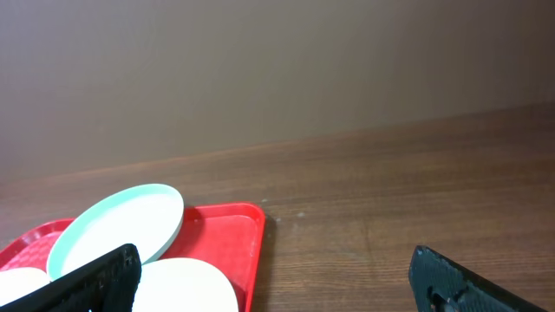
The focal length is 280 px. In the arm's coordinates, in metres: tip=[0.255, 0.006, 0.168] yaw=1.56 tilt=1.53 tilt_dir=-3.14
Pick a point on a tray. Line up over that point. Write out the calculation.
Tray: at (230, 238)
Where the gripper would land: below the image
Error right in the image ≈ -0.094 m
Error up in the image ≈ 0.212 m
Image right, in the arm's axes = (cos(yaw), sin(yaw)) = (cos(1.56), sin(1.56)) = (0.011, 1.000)
Image up, in the arm's axes = (-sin(yaw), cos(yaw)) = (-1.000, 0.011)
Move = error right × image right + error up × image up = -0.094 × (0.011, 1.000) + 0.212 × (-1.000, 0.011) = (-0.213, -0.092) m
Goal = tip + move = (0.255, 0.006) + (-0.213, -0.092) = (0.042, -0.086) m
Distance to move = √((-0.213)² + (-0.092)²) = 0.232 m
Lined up to begin with (within 0.02 m)? 0.232 ≥ 0.02, so no
